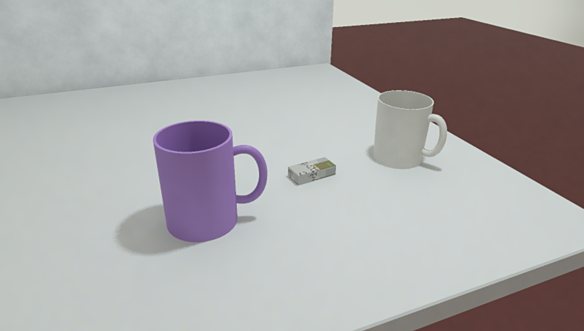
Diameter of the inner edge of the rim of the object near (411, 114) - 7cm
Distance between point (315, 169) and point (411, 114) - 15cm
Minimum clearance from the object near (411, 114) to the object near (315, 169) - 8cm
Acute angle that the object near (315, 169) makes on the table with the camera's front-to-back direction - 60°
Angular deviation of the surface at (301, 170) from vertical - 88°
